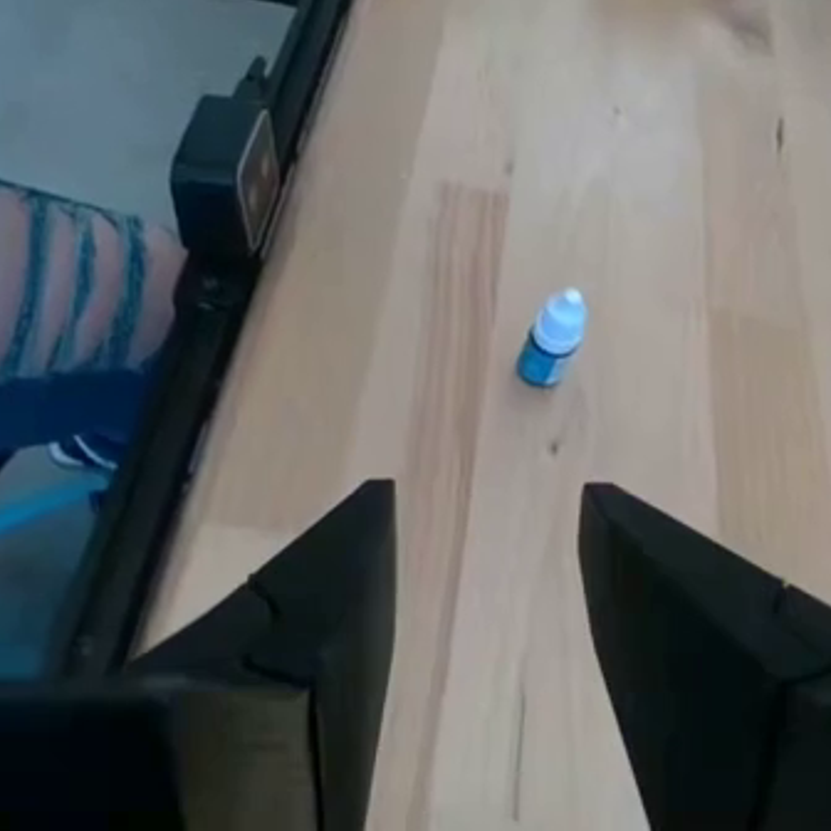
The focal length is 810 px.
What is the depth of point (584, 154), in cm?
39.5
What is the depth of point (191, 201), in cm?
29.4
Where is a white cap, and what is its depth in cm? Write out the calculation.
Location: (560, 325)
Edge pixels: (548, 352), (578, 292)
Apparent size = √((578 - 548)² + (352 - 292)²) = 67 px
Real size ≈ 2.5 cm
Depth = focal length · real size / apparent size = 810 · 2.5 / 67 = 30.2 cm
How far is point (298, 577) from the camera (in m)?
0.075
